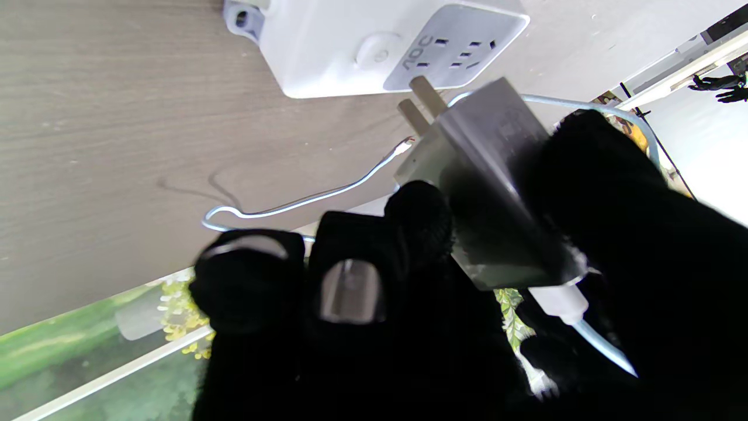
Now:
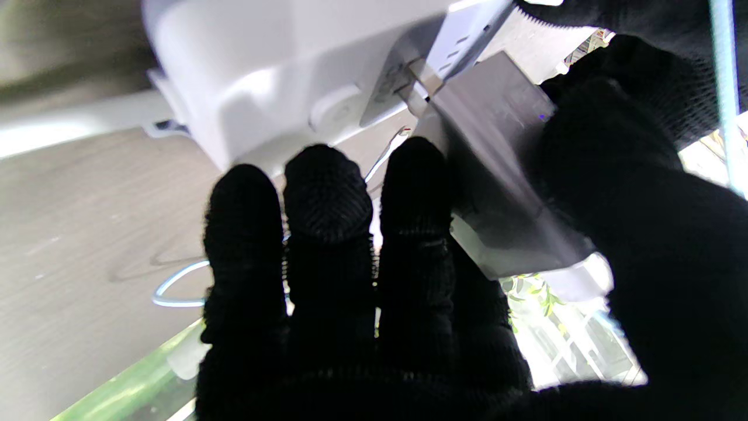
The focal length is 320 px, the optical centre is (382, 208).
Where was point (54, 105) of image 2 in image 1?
out of view
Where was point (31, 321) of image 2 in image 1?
[25, 185]
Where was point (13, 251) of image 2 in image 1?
[56, 81]
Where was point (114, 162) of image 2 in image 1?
[178, 26]
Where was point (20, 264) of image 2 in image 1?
[53, 102]
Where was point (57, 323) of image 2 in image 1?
[44, 202]
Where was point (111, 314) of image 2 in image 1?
[93, 220]
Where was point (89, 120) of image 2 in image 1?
out of view
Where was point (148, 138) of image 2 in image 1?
[213, 14]
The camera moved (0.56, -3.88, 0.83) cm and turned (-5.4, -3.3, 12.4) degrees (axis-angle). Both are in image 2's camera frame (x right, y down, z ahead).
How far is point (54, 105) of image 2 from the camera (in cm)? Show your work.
Match in image 1: out of view, so can't triangulate
Depth ≈ 6.4 cm
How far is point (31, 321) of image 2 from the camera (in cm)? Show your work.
Match in image 1: (25, 185)
Lens distortion: too large to triangulate
Depth ≈ 13.2 cm
